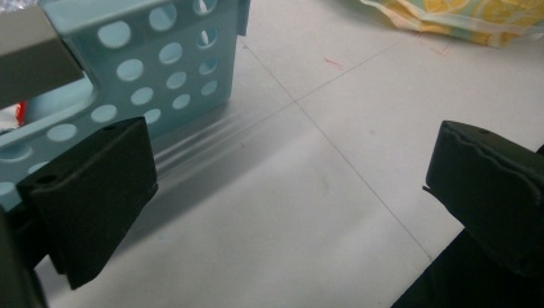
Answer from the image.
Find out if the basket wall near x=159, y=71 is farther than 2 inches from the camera yes
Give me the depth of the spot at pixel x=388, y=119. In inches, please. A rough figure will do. It's 7 inches away.
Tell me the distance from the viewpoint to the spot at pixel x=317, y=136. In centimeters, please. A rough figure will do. Somewhere near 16 centimeters.
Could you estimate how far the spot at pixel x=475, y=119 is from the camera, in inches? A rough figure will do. About 7 inches from the camera.
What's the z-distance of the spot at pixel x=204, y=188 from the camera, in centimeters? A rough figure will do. Close to 14 centimeters.
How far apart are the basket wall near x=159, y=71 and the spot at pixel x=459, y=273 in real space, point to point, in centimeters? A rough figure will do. My estimate is 16 centimeters.
